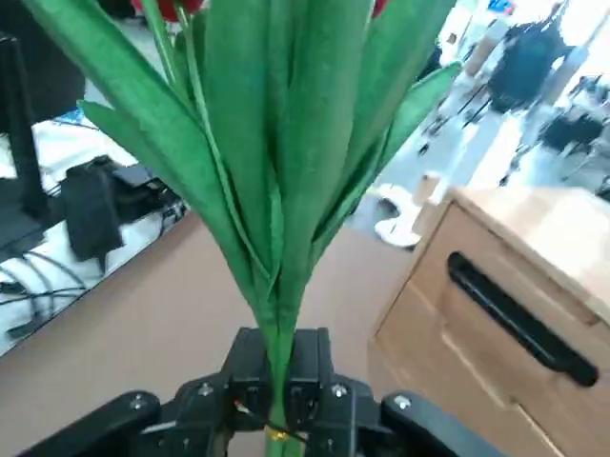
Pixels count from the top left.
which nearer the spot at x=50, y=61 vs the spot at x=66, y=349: The spot at x=66, y=349.
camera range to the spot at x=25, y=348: 498 mm.
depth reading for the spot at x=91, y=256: 655 mm.
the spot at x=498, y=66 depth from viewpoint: 2004 mm.
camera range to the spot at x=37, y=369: 481 mm.
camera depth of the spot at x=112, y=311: 580 mm.
